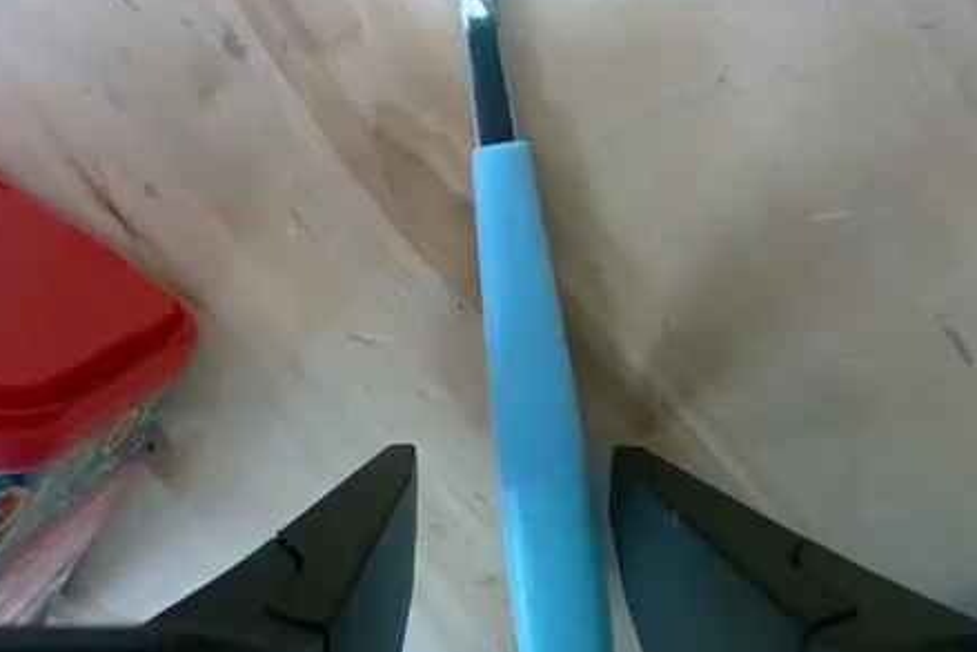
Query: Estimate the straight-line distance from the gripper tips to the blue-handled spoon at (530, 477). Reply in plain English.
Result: Distance from the claw tips to the blue-handled spoon at (530, 477) is estimated at 14 mm.
